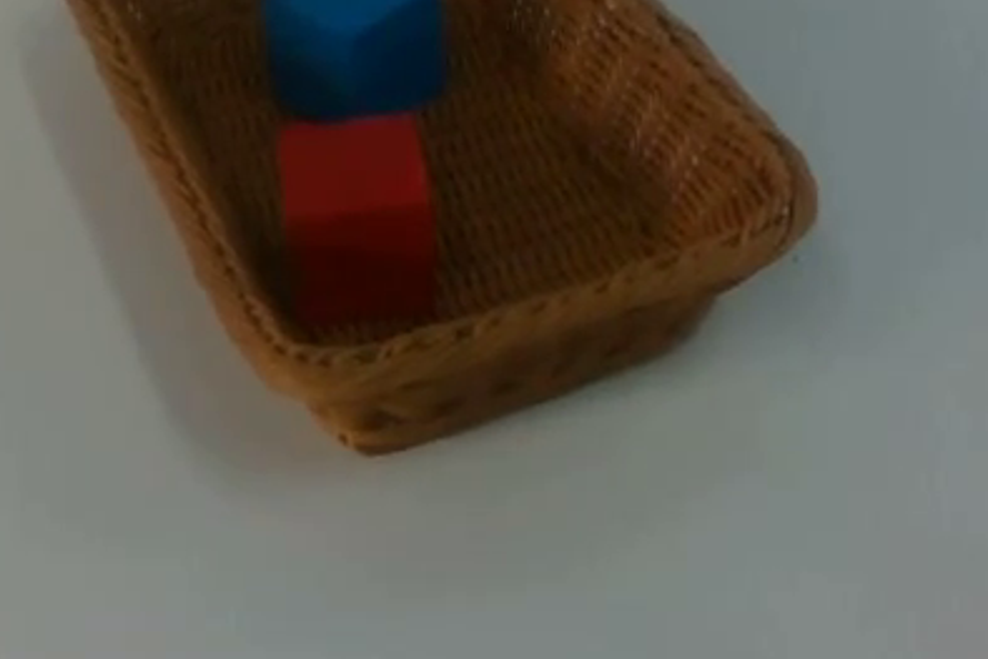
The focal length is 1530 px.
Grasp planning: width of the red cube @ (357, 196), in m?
0.049 m.
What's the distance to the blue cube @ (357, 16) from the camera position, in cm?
57.2 cm.
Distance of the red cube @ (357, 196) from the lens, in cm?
50.8 cm.
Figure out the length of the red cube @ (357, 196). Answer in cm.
6.9 cm.
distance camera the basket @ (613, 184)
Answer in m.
0.580 m.
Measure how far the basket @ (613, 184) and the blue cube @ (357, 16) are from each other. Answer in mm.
114 mm.
